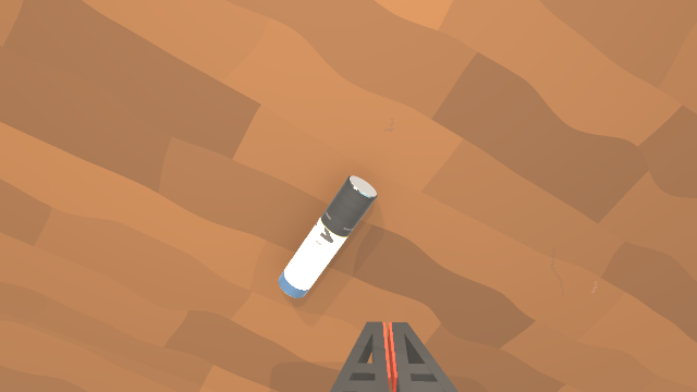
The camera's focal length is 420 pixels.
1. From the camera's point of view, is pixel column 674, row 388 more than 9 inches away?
no
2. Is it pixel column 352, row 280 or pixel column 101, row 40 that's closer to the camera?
pixel column 101, row 40
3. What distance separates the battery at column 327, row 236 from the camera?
4.9 inches
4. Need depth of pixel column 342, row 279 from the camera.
5.7 inches
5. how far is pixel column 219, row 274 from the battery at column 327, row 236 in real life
1.8 inches
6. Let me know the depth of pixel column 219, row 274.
5.7 inches
